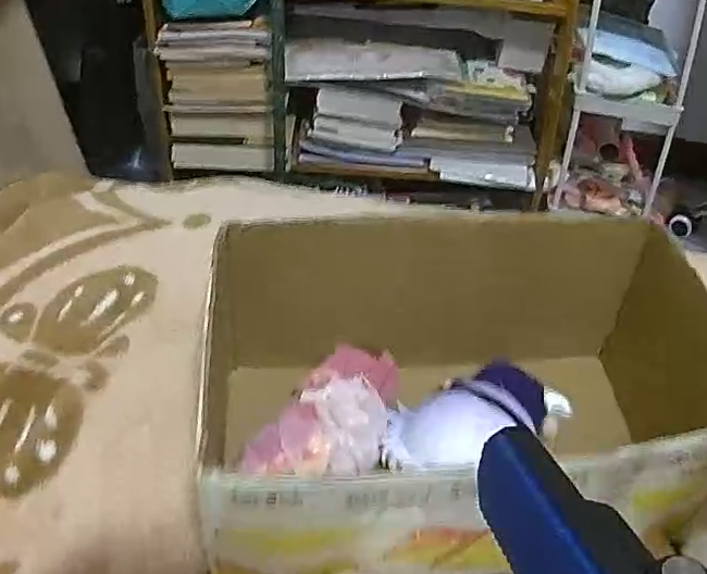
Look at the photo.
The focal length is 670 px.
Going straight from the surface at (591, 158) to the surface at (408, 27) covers 18.0 in.
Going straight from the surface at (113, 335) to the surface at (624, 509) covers 12.6 in.
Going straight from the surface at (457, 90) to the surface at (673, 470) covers 36.3 in.
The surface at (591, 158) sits 49.4 in from the camera.
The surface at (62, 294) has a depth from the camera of 17.8 in.
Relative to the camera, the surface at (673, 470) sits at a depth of 10.1 in.
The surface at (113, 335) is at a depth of 16.4 in.
